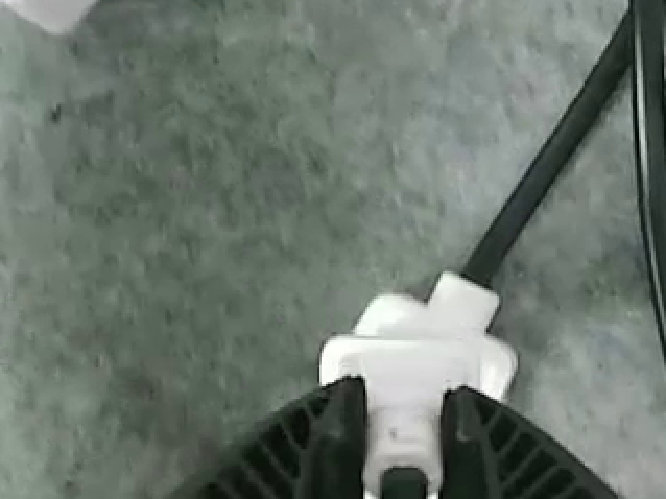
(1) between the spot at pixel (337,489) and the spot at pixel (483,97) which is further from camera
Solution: The spot at pixel (483,97), it's more distant.
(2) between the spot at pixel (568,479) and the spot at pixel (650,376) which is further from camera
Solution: The spot at pixel (650,376), it's more distant.
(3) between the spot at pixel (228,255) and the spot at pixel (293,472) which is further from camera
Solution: The spot at pixel (228,255), it's more distant.
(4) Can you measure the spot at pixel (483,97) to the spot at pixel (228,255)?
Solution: About 58 millimeters apart.
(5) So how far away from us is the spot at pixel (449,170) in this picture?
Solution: 175 millimeters.
